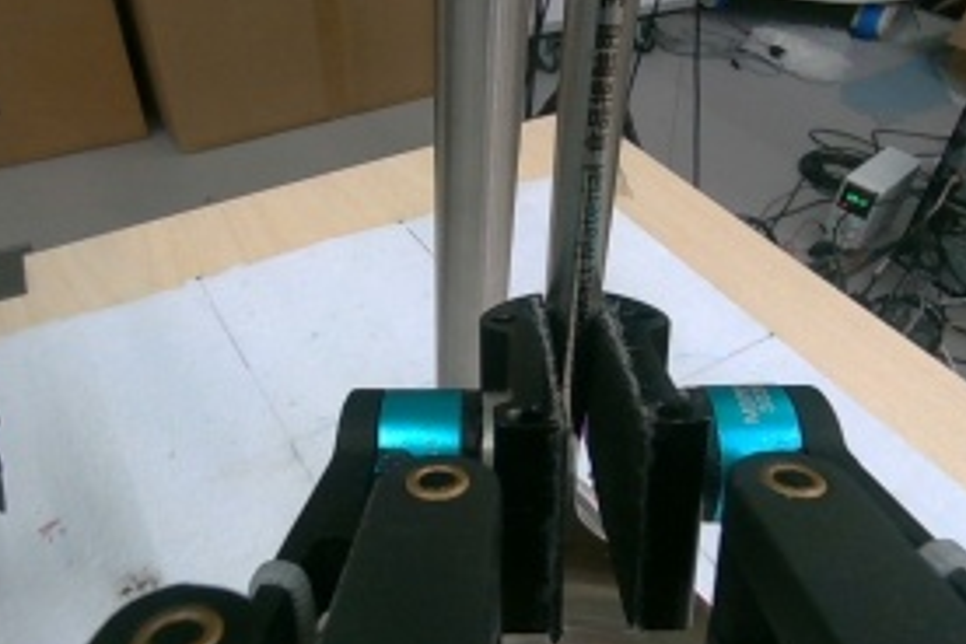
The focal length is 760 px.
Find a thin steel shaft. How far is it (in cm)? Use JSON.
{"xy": [491, 64], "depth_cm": 16.1}
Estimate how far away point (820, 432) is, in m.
0.082
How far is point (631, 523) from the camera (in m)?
0.084
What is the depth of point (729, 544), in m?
0.070
